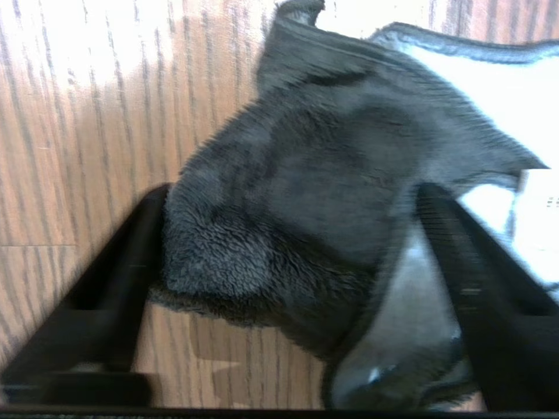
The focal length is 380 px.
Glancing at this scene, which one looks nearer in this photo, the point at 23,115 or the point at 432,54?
the point at 432,54

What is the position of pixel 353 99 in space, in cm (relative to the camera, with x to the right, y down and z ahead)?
(2.2, -3.4, 11.4)

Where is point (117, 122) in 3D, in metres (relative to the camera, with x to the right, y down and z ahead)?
(-0.065, -0.035, 0.145)

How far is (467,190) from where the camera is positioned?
12.3 centimetres

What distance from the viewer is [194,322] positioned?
166mm

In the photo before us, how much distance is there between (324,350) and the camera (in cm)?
13.3

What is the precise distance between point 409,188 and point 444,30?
0.191ft

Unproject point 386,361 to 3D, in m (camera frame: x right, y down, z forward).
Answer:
(0.037, 0.053, 0.133)

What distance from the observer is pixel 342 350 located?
130 millimetres

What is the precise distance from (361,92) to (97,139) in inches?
4.12

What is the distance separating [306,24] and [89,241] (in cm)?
12.5

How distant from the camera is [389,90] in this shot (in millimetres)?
115

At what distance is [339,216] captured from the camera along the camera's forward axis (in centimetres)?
12.0

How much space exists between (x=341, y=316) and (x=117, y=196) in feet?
0.334

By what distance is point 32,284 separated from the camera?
17.0cm

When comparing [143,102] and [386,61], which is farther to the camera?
[143,102]

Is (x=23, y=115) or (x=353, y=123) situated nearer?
(x=353, y=123)

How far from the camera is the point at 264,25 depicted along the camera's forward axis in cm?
13.2

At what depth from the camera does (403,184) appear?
117 mm

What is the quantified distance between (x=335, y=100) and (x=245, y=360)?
12.0cm

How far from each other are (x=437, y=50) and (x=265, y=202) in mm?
71
